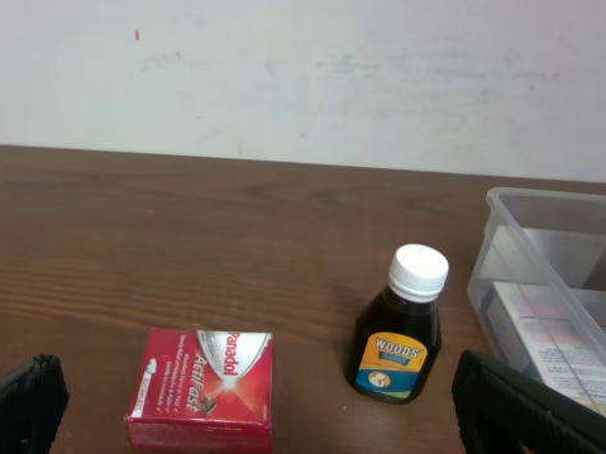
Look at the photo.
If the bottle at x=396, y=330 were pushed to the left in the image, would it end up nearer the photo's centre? yes
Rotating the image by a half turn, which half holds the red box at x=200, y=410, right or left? right
